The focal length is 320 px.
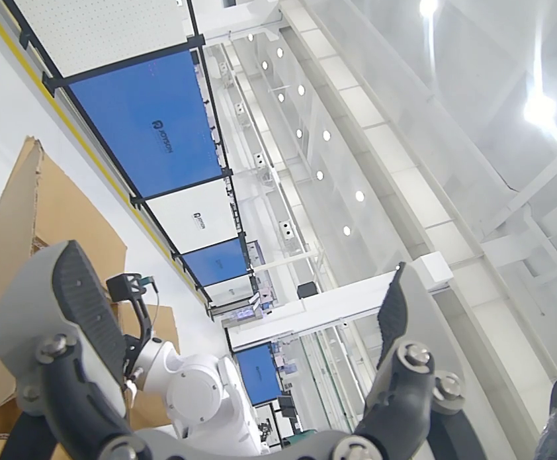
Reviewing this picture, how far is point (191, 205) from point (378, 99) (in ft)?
16.068

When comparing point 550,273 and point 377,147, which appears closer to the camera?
point 550,273

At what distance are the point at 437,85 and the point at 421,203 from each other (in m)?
1.978

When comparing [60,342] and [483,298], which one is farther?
[483,298]

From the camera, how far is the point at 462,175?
5689mm

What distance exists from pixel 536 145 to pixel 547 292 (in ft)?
7.340

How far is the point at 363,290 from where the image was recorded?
19.888 feet

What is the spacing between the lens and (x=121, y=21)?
6.619ft

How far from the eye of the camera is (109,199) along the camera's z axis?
2743 millimetres

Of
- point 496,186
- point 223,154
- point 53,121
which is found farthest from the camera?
point 496,186

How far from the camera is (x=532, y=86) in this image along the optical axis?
4.360m

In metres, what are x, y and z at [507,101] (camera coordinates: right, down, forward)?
(3.190, -1.791, 4.718)

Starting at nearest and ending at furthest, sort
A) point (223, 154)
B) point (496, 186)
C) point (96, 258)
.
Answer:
point (96, 258)
point (223, 154)
point (496, 186)

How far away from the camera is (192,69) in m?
2.476

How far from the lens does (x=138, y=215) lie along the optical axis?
3.420m

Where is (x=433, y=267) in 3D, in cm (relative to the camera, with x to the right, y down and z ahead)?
(256.5, 63.6, 551.7)

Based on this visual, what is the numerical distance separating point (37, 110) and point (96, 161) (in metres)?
0.785

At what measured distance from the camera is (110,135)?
264.7cm

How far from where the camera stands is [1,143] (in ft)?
4.818

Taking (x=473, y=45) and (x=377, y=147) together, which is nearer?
(x=473, y=45)

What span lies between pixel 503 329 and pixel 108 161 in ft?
20.221

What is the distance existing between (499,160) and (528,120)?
0.688m

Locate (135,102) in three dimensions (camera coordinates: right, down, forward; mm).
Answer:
(-1161, -1052, 2508)
